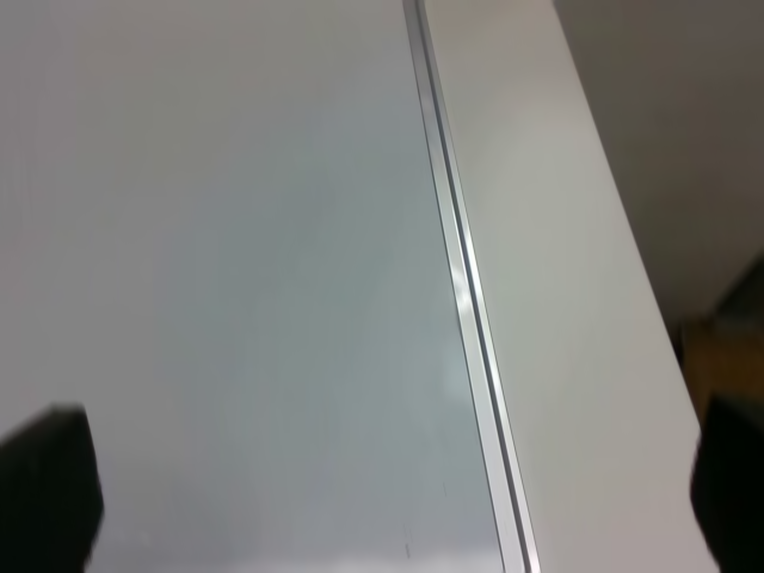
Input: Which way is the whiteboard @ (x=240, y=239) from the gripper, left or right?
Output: left
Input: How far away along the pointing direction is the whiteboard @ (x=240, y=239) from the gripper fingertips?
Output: around 12.7 in
